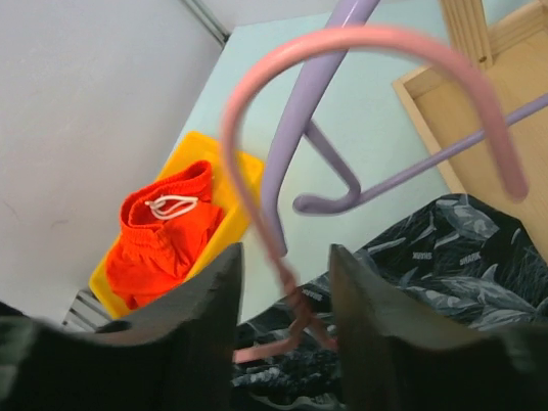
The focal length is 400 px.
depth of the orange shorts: 0.665 m
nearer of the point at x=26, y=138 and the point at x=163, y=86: the point at x=26, y=138
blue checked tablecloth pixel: blue checked tablecloth not found
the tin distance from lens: tin not visible
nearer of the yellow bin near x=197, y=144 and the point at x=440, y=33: the point at x=440, y=33
